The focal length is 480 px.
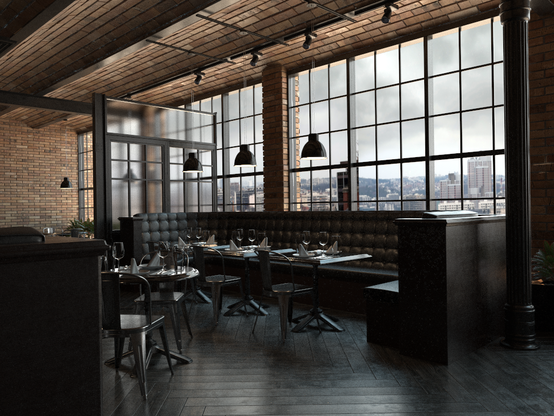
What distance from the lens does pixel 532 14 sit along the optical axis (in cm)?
514

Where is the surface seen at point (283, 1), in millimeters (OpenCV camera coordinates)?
(80, -2429, 5660)

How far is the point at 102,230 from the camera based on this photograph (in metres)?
7.53

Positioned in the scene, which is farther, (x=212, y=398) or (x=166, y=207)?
(x=166, y=207)

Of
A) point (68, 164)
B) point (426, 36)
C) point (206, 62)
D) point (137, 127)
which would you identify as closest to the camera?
point (426, 36)

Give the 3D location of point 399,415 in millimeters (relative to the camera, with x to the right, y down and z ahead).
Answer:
(741, 1252, 2902)

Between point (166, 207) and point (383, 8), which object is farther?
point (166, 207)

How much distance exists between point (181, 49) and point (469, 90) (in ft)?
12.4

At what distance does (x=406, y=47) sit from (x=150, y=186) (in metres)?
4.60

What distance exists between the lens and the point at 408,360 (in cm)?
392

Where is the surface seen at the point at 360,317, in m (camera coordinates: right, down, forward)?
(0.95, 1.25, 5.46)

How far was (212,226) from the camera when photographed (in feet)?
26.7

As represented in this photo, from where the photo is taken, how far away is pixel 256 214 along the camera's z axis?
7734 mm

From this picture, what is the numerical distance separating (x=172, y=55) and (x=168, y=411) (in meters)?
5.85

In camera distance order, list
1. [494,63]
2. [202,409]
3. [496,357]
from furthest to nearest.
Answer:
[494,63]
[496,357]
[202,409]

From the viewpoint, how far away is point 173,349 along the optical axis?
434 centimetres

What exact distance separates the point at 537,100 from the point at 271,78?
4.16 m

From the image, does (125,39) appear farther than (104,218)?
No

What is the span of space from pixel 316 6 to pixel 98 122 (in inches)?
160

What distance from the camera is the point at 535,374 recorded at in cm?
357

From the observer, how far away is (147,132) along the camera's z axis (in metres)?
8.11

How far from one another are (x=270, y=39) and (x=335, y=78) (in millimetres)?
1440

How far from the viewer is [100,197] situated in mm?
7513
